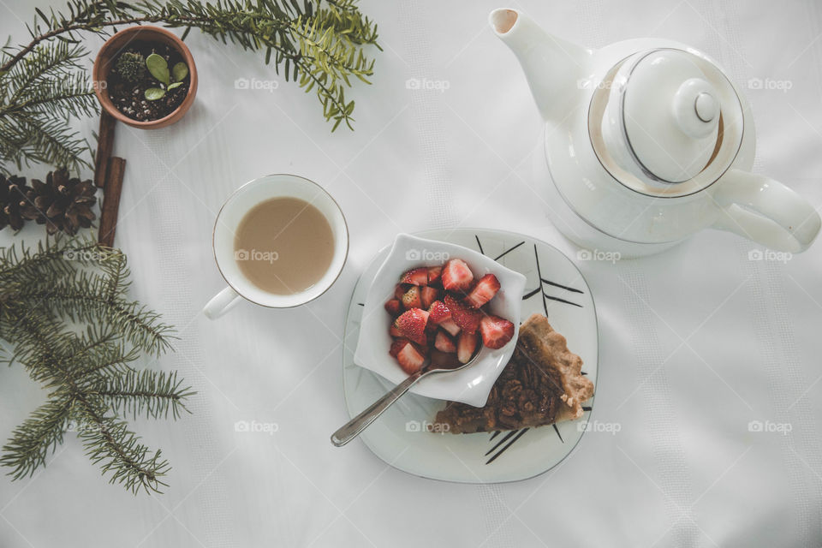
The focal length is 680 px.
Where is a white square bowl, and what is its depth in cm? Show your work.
Position in the image: (381, 319)
Edge pixels: (383, 263), (496, 379)
Size in pixels = √((496 - 383)² + (379 - 263)²) = 162 px
Actual size ≈ 11.0 cm
Distance = focal length × actual size / size in pixels = 680 × 11.0 / 162 = 46.2 cm
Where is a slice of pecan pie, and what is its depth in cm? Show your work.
Position in the image: (528, 386)
Edge pixels: (453, 432), (576, 355)
Size in pixels = √((576 - 453)² + (432 - 355)²) = 145 px
Actual size ≈ 10.5 cm
Distance = focal length × actual size / size in pixels = 680 × 10.5 / 145 = 49.2 cm
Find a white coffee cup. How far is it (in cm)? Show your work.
Position in the image: (232, 223)
Edge pixels: (206, 314), (319, 186)
Size in pixels = √((319 - 206)² + (314 - 186)²) = 171 px
Actual size ≈ 11.9 cm
Distance = focal length × actual size / size in pixels = 680 × 11.9 / 171 = 47.3 cm
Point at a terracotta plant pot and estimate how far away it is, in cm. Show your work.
Position in the image: (123, 44)
Edge pixels: (103, 45), (190, 105)
Size in pixels = √((190 - 103)² + (105 - 45)²) = 106 px
Actual size ≈ 7.5 cm
Distance = focal length × actual size / size in pixels = 680 × 7.5 / 106 = 48.1 cm
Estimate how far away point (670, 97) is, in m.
0.377
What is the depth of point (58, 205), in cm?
49.5
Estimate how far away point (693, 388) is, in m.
0.528
